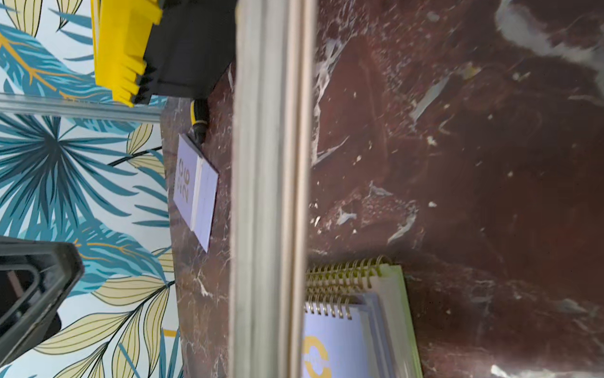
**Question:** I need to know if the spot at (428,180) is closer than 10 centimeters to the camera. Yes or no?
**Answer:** no

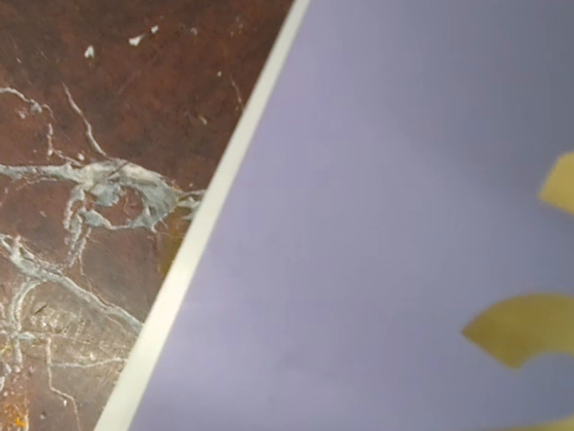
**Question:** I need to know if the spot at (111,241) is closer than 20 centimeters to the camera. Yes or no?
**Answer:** yes

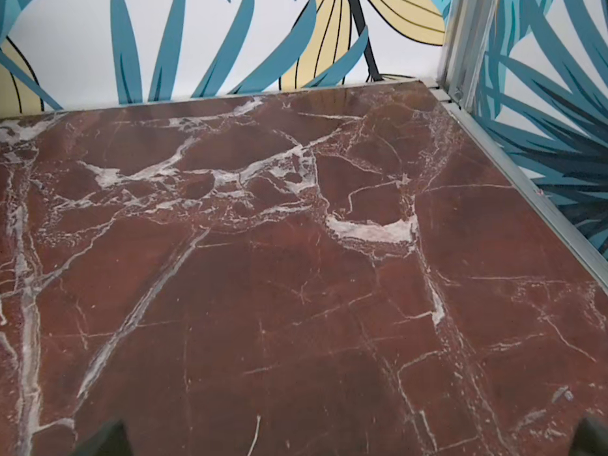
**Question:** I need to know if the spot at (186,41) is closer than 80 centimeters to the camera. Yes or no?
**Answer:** yes

